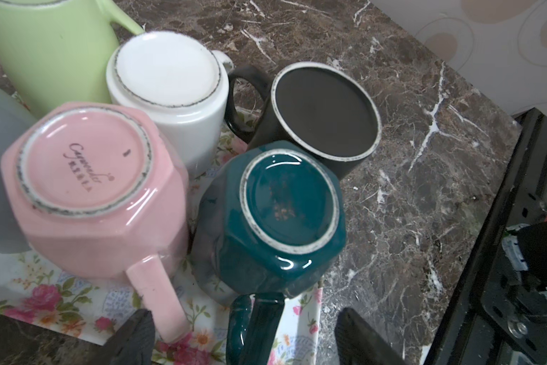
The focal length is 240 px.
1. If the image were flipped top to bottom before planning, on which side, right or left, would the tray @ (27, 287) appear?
Left
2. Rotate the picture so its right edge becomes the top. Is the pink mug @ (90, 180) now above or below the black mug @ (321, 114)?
Below
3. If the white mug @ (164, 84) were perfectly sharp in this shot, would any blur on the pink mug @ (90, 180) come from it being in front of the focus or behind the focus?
In front of the focus
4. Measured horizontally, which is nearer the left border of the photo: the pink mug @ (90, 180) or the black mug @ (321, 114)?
The pink mug
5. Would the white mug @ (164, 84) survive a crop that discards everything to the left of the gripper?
No
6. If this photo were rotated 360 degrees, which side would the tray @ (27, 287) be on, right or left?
Left
